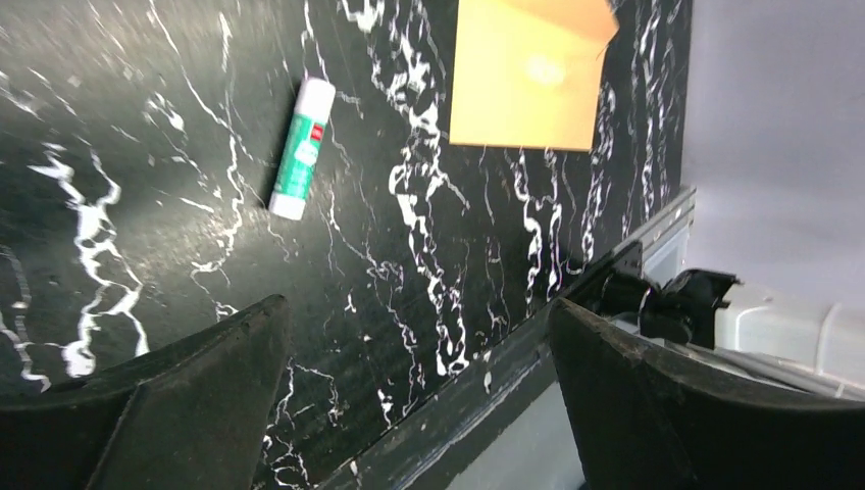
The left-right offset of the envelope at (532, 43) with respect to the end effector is ninety-nine millimetres to the right.
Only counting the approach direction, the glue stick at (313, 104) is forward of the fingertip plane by one hundred forty-four millimetres.
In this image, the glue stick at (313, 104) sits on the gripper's left.
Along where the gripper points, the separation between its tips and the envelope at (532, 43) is three hundred nine millimetres.
